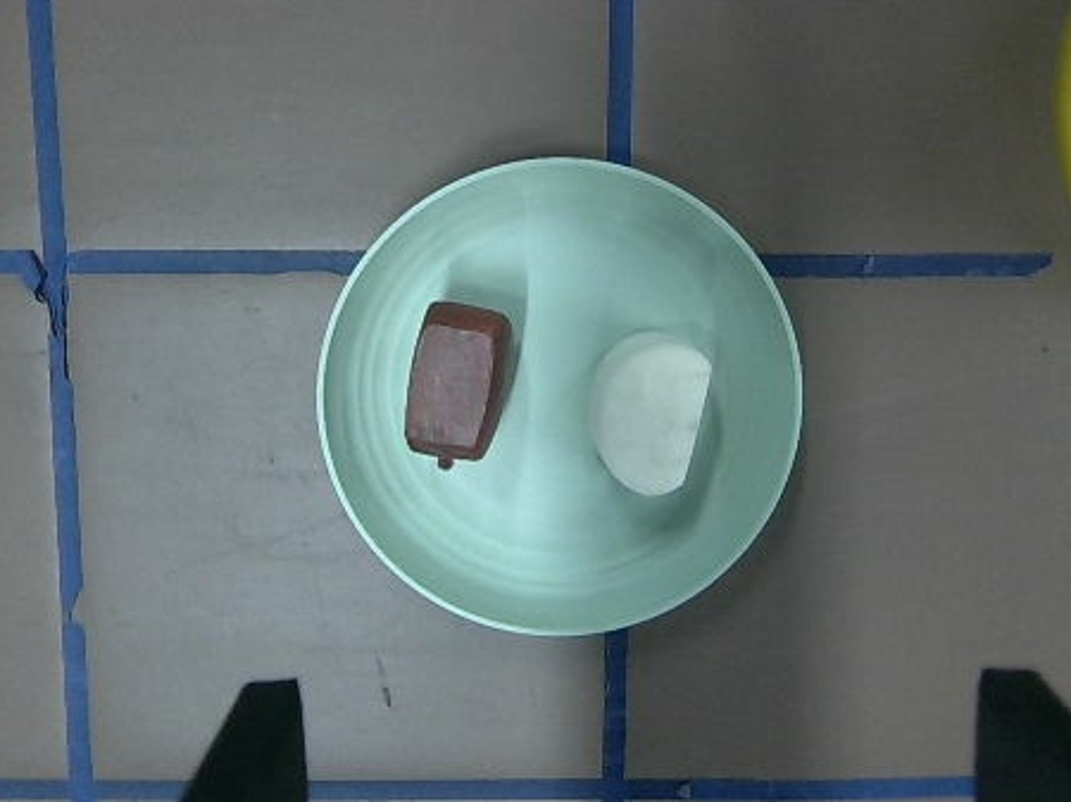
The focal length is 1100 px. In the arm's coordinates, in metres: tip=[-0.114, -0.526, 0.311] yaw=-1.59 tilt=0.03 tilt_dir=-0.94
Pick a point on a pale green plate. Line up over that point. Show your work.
Pale green plate: pixel (522, 539)
Spot straight below the gripper: (562, 378)
Offset right in the image ≈ -0.019 m
Offset up in the image ≈ -0.070 m
Image right, in the arm's axes = (cos(yaw), sin(yaw)) = (cos(-1.59), sin(-1.59)) = (-0.019, -1.000)
Image up, in the arm's axes = (-sin(yaw), cos(yaw)) = (1.000, -0.019)
Move = offset right × image right + offset up × image up = -0.019 × (-0.019, -1.000) + (-0.070) × (1.000, -0.019) = (-0.070, 0.020) m
New position = tip + move = (-0.114, -0.526) + (-0.070, 0.020) = (-0.184, -0.506) m
Distance to move = √((-0.070)² + 0.020²) = 0.073 m
Lined up already (within 0.02 m)? 0.073 ≥ 0.02, so no
